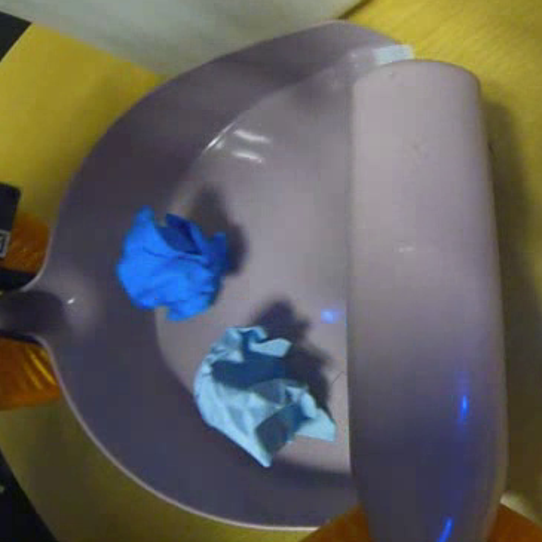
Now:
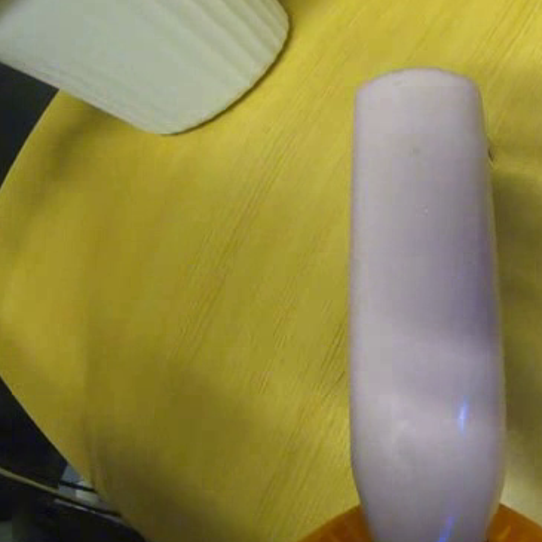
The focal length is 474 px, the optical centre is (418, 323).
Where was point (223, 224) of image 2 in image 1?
hidden
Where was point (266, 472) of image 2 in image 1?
hidden
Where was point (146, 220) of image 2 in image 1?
hidden
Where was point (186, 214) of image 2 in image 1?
hidden
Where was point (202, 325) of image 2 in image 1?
hidden
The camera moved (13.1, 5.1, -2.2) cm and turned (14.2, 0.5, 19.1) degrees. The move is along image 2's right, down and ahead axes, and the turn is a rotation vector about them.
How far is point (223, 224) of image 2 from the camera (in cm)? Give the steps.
In image 1: hidden, so can't triangulate
Estimated depth ≈ 25.3 cm
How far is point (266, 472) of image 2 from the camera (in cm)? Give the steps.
In image 1: hidden, so can't triangulate
Estimated depth ≈ 23.4 cm
